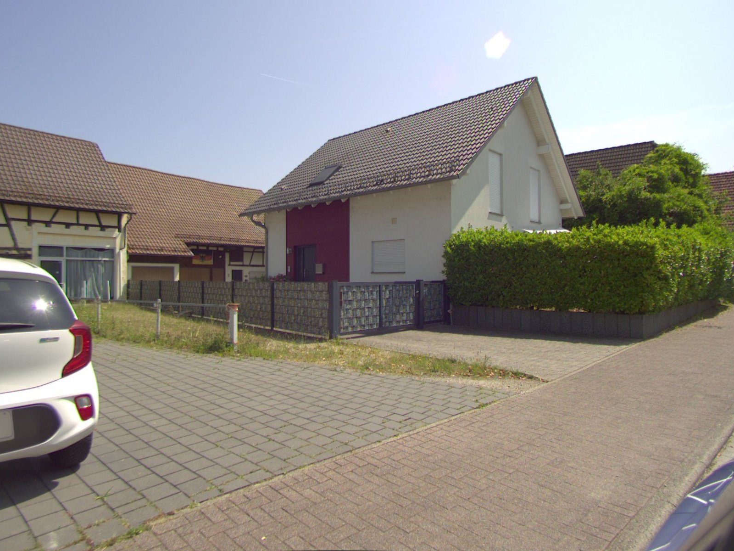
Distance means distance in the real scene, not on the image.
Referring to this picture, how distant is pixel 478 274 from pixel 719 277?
30.3ft

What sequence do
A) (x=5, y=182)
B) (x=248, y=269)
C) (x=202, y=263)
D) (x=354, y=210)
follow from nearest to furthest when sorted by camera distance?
(x=354, y=210) → (x=5, y=182) → (x=202, y=263) → (x=248, y=269)

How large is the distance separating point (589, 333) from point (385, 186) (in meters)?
7.05

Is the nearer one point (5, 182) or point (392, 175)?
point (392, 175)

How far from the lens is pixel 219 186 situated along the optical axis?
34.2 meters

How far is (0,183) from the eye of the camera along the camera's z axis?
1833 cm

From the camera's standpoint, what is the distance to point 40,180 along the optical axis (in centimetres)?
2004

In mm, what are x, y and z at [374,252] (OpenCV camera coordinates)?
(246, -782, 16283)

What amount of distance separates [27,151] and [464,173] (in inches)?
810

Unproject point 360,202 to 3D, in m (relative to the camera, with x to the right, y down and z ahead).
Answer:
(-0.24, -2.56, 16.61)

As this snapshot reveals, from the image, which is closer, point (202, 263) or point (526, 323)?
point (526, 323)

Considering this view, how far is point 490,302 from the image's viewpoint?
1321 cm

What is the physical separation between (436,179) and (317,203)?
6072mm

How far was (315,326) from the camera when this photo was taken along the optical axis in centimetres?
1084

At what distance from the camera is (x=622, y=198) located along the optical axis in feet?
73.0

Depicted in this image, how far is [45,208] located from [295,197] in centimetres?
1146

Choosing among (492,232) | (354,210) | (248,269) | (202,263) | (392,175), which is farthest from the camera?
(248,269)

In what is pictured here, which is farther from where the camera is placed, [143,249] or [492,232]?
[143,249]

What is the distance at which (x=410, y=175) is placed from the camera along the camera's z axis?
572 inches

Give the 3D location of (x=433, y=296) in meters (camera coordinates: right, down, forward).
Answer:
(1.91, 0.60, 13.42)

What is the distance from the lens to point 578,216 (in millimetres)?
24569

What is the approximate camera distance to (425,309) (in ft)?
42.6

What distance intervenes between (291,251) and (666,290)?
12.9 m
